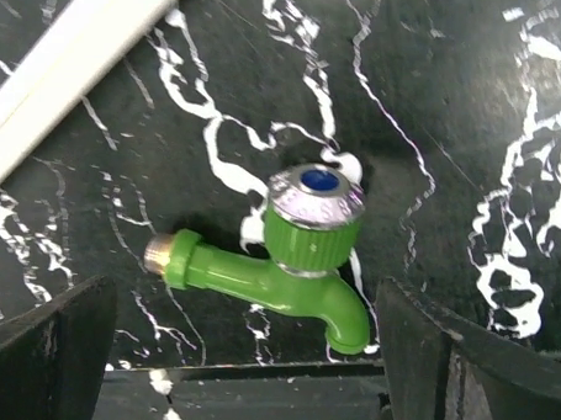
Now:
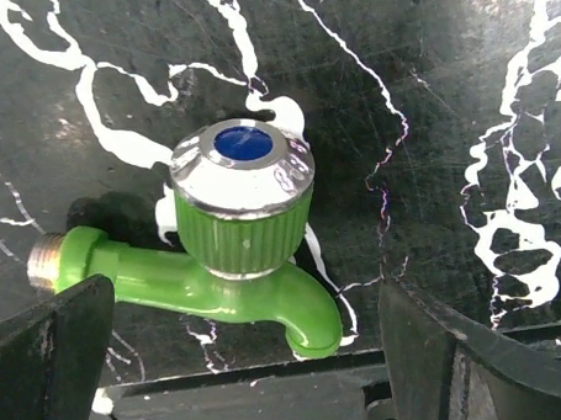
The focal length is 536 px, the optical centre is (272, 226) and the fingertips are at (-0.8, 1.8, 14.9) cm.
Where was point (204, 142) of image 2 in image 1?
[293, 176]
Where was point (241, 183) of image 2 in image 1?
[316, 204]
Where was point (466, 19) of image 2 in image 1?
[480, 116]
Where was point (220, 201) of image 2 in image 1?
[301, 214]
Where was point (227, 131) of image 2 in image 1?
[310, 171]
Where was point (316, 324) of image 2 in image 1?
[349, 325]
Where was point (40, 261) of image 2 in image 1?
[156, 250]
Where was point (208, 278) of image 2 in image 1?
[278, 277]
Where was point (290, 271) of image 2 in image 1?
[336, 281]
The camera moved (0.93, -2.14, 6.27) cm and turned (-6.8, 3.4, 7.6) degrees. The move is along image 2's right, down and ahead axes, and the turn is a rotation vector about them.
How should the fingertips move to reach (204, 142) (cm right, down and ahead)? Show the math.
Same point in image 1: (293, 176)
Lens distortion: small
With the camera's turn undone = (293, 176) rotated by (6.8, -3.4, -7.6) degrees = (250, 111)
Parallax in x = 250 - 204 = 46 px
Pixels from centre = 250 - 272 = -22 px
Depth = (focal length * move right - pixels from centre * move ahead) / parallax = (536 * 0.93 - (-22) * 6.27) / 46 = (498.48 - (-137.94)) / 46 = 636.42 / 46 = 13.8 cm
Right of the camera = (x - centre x) * depth / focal length = (204 - 272) * 13.8 / 536 = -1.8 cm
Down from the camera = (y - centre y) * depth / focal length = (142 - 226) * 13.8 / 536 = -2.2 cm
From the fingertips = (right, down, depth) - fingertips = (-1.8, -2.2, 13.8) - (-0.8, 1.8, 14.9) = (-1.0, -4.0, -1.1) cm
If I closed now, would that point be between the fingertips? no
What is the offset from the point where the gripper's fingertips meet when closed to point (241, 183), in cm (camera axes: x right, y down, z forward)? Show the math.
Same point in image 1: (316, 204)
Lens distortion: small
With the camera's turn undone = (316, 204) rotated by (6.8, -3.4, -7.6) degrees = (277, 136)
Parallax in y = 136 - 183 = -47 px
Pixels from centre = 136 - 226 = -90 px
Depth = (focal length * move down - pixels from centre * move ahead) / parallax = (536 * (-2.14) - (-90) * 6.27) / (-47) = (-1147.04 - (-564.3)) / (-47) = -582.74 / (-47) = 12.4 cm
Right of the camera = (x - centre x) * depth / focal length = (241 - 272) * 12.4 / 536 = -0.7 cm
Down from the camera = (y - centre y) * depth / focal length = (183 - 226) * 12.4 / 536 = -1.0 cm
From the fingertips = (right, down, depth) - fingertips = (-0.7, -1.0, 12.4) - (-0.8, 1.8, 14.9) = (0.1, -2.8, -2.5) cm
If I closed now, would that point be between the fingertips? no
